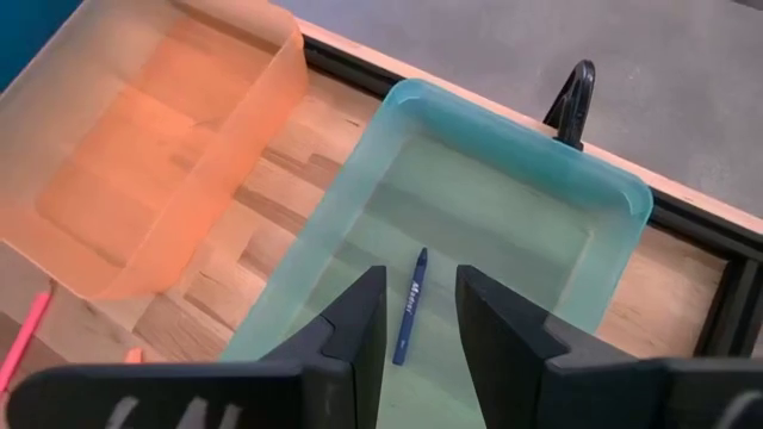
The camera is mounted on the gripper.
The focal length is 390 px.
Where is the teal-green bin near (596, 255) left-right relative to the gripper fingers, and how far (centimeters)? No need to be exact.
Probably 15 cm right.
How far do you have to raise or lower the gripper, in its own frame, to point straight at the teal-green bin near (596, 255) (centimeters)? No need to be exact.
You'd move 8 cm down.
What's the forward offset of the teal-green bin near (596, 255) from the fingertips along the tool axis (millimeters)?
Around 168 mm to go.
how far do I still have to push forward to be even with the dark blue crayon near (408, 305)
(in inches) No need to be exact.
About 6 in, forward only.
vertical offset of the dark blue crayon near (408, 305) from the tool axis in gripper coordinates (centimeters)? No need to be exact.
Shift 11 cm down.
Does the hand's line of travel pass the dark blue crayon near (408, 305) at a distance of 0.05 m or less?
Nope.
